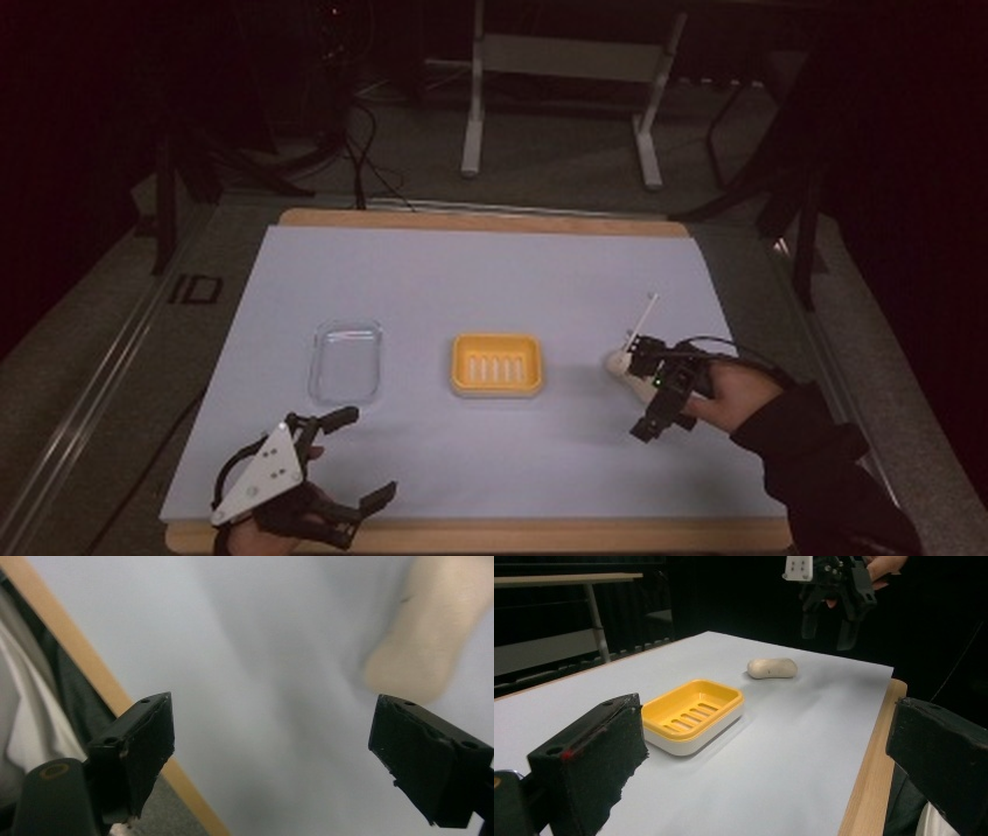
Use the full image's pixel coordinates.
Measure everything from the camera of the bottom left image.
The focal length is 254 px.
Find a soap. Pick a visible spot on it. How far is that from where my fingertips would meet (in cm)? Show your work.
Where the fingertips would meet: at (266, 710), depth ≈ 11.2 cm
Soap: at (431, 631), depth ≈ 14.1 cm
Forward = object depth - fingertip depth = 14.1 - 11.2 = 2.9 cm
Right of the fingertips ≈ 9.5 cm
Down from the fingertips ≈ -4.3 cm
Distance = √(forward² + right² + down²) = √(2.9² + 9.5² + (-4.3)²) = 10.8 cm
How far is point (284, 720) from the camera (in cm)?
19.6
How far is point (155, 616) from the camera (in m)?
0.179
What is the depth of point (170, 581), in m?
0.171
